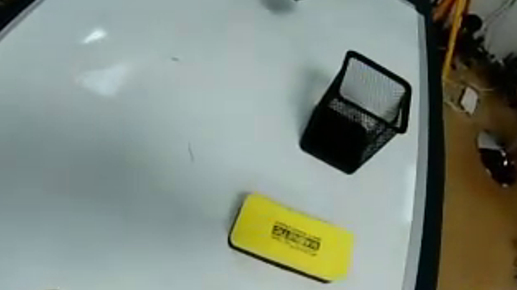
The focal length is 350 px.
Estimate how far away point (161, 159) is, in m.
0.330
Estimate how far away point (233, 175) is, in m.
0.343
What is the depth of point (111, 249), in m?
0.273
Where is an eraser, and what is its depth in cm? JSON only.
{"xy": [293, 236], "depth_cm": 30.2}
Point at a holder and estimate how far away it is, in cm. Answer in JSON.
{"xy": [355, 111], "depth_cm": 30.5}
